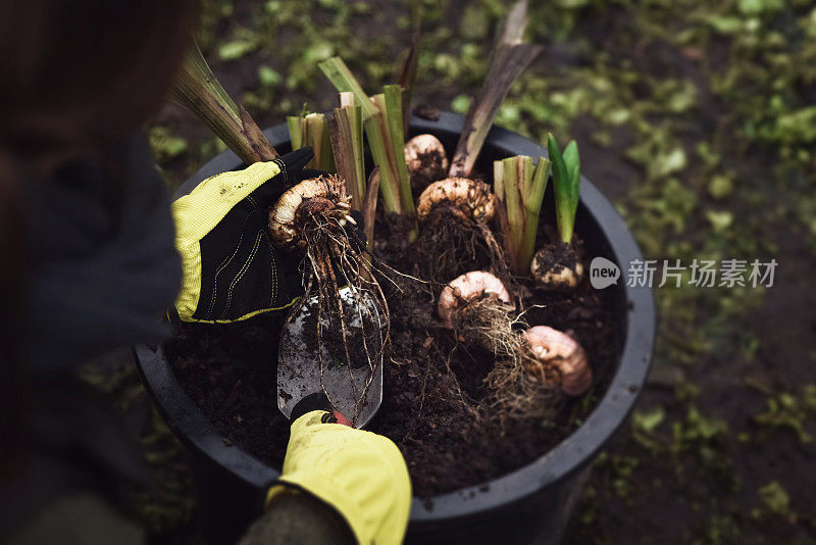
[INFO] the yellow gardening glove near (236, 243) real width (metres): 0.12
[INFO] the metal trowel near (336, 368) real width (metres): 0.08
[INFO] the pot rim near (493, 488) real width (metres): 0.35
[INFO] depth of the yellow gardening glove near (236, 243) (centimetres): 67
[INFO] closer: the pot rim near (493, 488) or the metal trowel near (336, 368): pot rim
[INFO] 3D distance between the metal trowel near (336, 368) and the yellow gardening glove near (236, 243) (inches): 5
